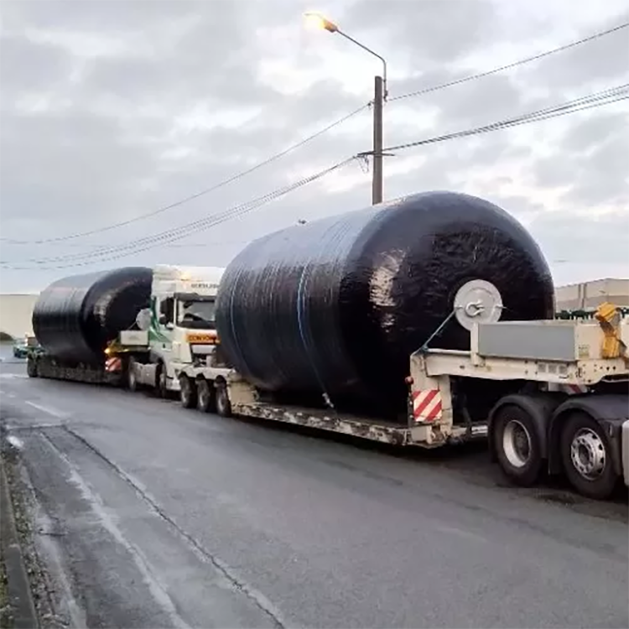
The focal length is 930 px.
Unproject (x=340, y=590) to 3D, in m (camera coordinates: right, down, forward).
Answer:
(0.18, 1.88, 6.34)

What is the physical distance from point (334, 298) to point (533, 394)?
3604 mm

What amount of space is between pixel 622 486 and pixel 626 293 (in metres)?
21.5

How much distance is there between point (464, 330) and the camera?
13.0 meters

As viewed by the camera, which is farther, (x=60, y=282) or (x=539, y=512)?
(x=60, y=282)

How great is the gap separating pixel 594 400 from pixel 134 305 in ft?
73.7

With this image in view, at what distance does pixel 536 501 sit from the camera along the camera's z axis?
9289mm

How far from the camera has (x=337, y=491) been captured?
33.3 feet

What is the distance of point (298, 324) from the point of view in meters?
14.4

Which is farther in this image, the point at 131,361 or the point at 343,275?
the point at 131,361

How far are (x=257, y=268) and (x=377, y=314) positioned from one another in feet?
14.6

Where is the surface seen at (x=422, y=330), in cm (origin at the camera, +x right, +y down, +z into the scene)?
(147, 21, 1271)

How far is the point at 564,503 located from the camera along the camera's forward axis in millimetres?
9148

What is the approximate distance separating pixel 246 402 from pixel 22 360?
41.6 metres

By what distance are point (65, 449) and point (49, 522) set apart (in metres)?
5.21

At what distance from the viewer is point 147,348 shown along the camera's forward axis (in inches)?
1097

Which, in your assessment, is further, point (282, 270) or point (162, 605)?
point (282, 270)

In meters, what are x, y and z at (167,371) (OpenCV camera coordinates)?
(-3.95, 1.52, 24.98)

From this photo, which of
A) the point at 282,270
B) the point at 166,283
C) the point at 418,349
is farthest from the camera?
the point at 166,283

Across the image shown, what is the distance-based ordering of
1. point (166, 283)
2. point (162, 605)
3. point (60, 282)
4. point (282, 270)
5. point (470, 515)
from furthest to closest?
1. point (60, 282)
2. point (166, 283)
3. point (282, 270)
4. point (470, 515)
5. point (162, 605)

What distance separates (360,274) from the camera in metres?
12.9

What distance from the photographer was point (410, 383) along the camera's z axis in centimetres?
1242

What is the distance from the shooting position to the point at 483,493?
32.2 feet
